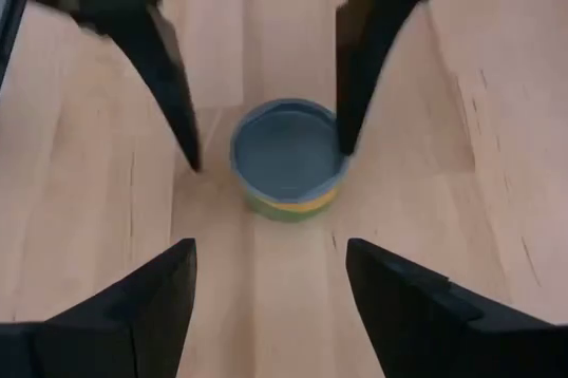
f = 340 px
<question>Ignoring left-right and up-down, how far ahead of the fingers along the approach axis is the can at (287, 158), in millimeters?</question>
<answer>81 mm.</answer>
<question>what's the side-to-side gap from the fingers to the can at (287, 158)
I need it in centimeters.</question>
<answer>Right: 1.2 cm.</answer>
